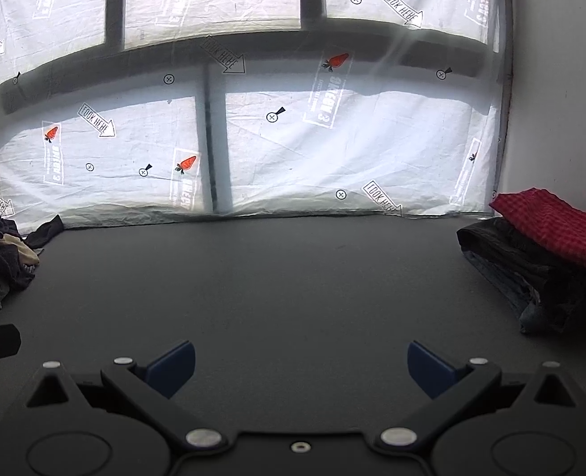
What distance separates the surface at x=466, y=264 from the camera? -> 69.6 cm
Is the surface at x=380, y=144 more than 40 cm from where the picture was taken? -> Yes
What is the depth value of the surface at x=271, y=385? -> 42.2 cm
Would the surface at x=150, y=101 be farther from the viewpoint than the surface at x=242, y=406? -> Yes
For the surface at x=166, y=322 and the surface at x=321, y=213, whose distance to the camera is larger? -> The surface at x=321, y=213
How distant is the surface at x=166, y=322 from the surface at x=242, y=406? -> 23.2 cm
